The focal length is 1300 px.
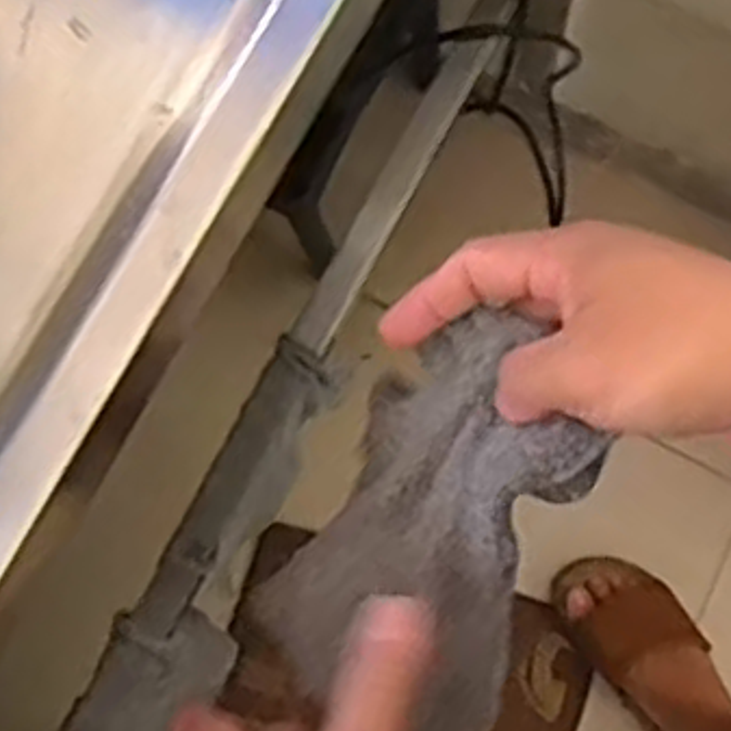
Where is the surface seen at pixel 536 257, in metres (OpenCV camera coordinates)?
(0.056, -0.036, 0.425)

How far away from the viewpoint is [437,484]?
47.7cm

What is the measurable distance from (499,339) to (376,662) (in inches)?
4.58

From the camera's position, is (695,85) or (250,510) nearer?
(250,510)

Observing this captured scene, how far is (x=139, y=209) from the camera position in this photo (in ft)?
1.456

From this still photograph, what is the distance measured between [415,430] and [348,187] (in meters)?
0.987

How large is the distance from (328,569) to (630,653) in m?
0.772

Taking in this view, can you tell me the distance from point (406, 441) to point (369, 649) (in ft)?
0.262

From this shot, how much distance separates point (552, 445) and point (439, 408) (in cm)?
4.3

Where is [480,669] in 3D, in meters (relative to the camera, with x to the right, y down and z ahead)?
(0.043, 0.113, 0.493)

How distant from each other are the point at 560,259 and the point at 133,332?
0.142 m

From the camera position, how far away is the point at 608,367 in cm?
39.6

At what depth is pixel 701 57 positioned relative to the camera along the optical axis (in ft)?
3.810

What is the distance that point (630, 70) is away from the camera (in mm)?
1234

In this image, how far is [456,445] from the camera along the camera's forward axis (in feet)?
1.519

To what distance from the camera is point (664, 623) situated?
1218 mm

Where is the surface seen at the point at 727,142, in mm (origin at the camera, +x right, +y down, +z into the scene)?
(357, -220, 1270)

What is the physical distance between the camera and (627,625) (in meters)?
1.215

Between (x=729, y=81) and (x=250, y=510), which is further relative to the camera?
(x=729, y=81)

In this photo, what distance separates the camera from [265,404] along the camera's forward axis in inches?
33.41
